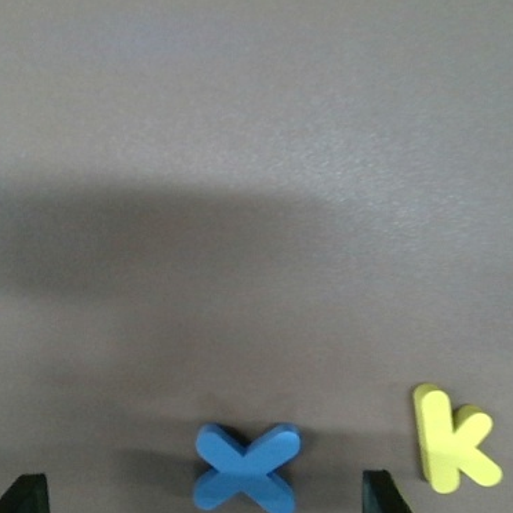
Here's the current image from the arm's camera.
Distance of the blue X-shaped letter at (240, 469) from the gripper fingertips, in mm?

12 mm

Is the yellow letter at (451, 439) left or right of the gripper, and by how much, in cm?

7.5 cm to the right

